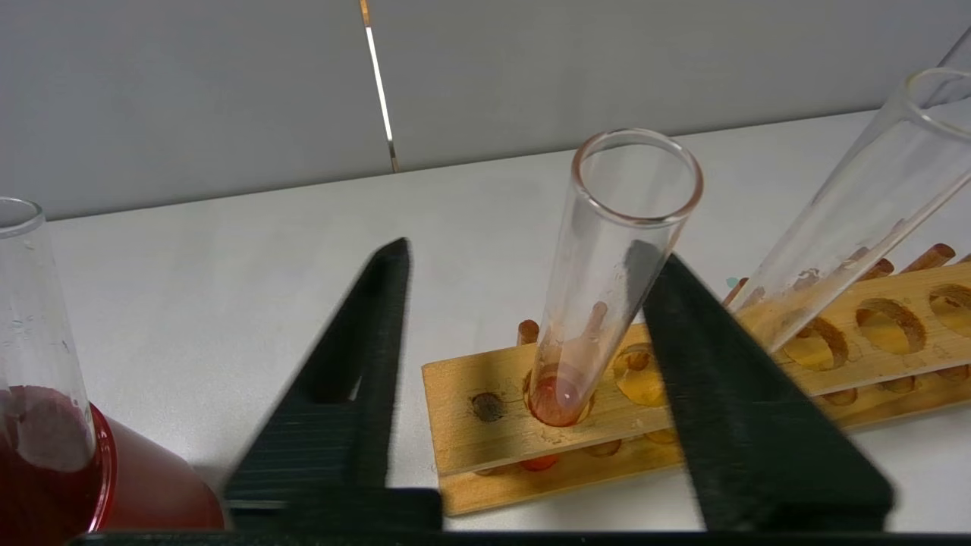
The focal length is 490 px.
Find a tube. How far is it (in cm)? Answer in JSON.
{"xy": [901, 171], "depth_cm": 8.4}
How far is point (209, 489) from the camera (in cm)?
21.8
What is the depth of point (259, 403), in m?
0.247
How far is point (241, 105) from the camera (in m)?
0.281
